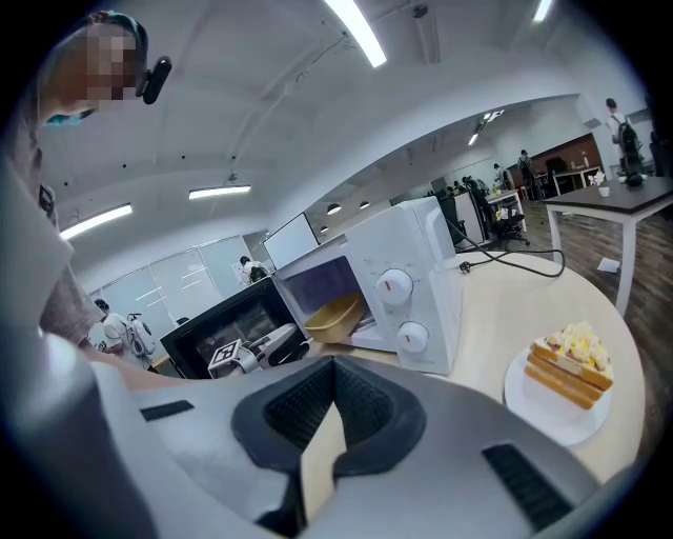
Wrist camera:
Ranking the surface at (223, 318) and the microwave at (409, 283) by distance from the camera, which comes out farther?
The surface at (223, 318) is the farther one.

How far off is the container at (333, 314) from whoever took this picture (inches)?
17.2 in, roughly.

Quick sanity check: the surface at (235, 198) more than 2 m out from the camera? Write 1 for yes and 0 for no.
1

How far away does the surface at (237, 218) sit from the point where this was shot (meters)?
3.534 m.

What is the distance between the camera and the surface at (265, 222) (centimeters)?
Maybe 411.1 cm.

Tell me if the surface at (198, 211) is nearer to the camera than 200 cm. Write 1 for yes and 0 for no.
0

